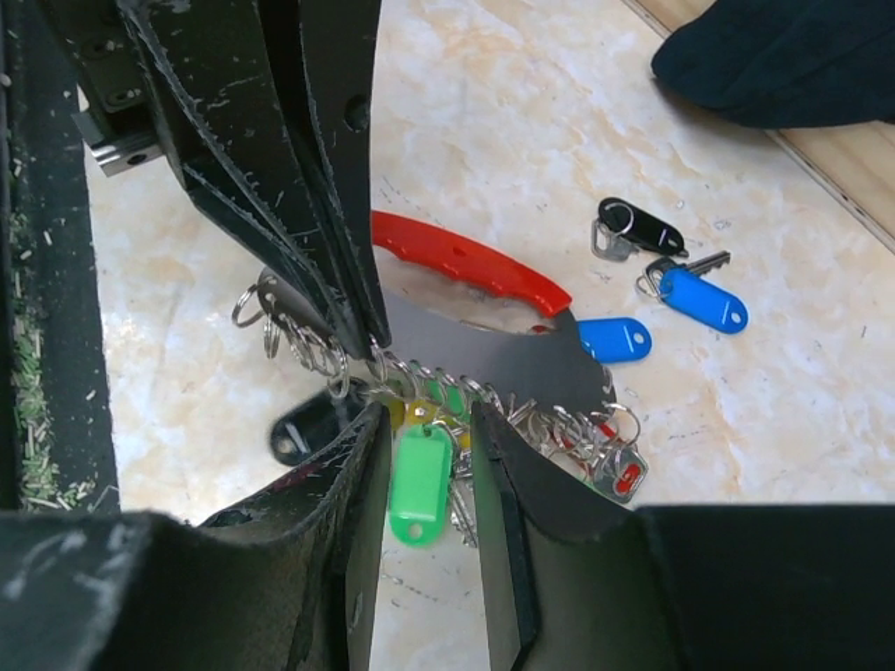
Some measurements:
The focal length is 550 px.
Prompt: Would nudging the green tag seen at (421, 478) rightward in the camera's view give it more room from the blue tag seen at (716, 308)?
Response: No

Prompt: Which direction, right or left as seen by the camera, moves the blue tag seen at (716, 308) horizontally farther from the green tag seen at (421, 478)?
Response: Right

